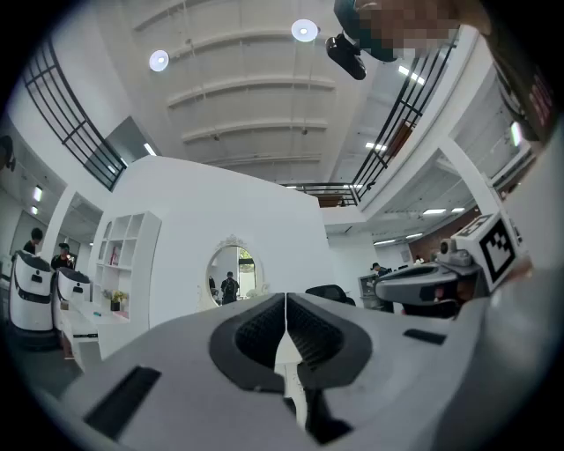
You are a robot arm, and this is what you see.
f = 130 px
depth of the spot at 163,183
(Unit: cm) Roughly 159.3 centimeters from the viewpoint.
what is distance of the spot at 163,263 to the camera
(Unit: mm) 1099 millimeters, roughly.
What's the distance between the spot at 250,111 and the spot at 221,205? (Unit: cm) It comes to 378.9 centimeters.
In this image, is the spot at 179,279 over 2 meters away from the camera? nope
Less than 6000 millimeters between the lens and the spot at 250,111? yep
